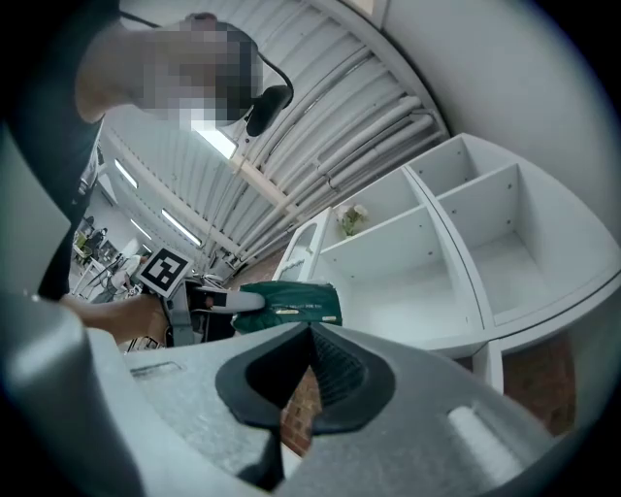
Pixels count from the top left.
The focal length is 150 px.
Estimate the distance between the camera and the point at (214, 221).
That's 2.98 m.
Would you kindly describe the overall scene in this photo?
A wide, fisheye view shows an indoor space with a white shelving unit on the right and a ribbed white ceiling with pipes and strip lights. A person with a blurred face, wearing a dark top, is at the left, near a square black-and-white marker. A dark green package is in the middle, beyond the black gripper fingers in the foreground.
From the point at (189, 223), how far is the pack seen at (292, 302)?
It comes to 4.25 m.
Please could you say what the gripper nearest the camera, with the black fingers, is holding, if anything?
Nothing, it looks empty.
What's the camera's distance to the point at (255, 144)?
The depth is 1.54 m.
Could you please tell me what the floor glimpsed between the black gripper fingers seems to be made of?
Reddish-brown brick
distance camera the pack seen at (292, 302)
I'd say 0.22 m.
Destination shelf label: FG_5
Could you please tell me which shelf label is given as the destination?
The destination shelf label is FG_5.
